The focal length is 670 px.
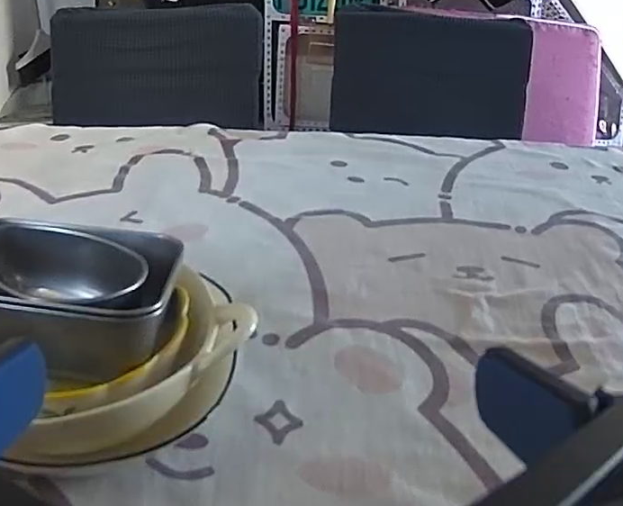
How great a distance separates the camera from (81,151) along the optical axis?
74.4 cm

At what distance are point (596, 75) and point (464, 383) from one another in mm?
1978

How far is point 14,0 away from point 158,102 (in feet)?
5.32

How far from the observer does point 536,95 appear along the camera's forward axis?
2063 mm

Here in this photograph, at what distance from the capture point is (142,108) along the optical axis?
1177mm

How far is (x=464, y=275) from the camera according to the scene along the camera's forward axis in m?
0.55

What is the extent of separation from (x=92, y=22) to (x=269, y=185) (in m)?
0.63

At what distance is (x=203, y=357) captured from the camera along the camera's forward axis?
335mm

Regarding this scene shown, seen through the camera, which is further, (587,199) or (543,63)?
(543,63)

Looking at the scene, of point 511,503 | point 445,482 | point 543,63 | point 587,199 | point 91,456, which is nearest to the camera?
point 511,503

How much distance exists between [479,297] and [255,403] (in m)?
0.21

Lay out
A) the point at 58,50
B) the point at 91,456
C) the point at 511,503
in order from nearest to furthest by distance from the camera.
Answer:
1. the point at 511,503
2. the point at 91,456
3. the point at 58,50

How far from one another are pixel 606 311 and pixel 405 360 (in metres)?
0.18

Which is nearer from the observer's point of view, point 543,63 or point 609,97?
point 543,63

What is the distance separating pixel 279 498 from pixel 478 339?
199mm

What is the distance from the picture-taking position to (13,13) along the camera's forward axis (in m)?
2.34

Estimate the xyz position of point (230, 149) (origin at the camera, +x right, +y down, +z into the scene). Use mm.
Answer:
(-95, -120, 771)

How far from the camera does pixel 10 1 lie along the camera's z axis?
90.11 inches

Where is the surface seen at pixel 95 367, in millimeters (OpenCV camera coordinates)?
(-104, 57, 311)

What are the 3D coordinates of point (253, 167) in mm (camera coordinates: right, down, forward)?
(-63, -93, 726)

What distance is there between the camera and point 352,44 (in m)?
1.22

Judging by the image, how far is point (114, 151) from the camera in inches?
29.49

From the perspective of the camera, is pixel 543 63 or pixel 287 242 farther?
pixel 543 63
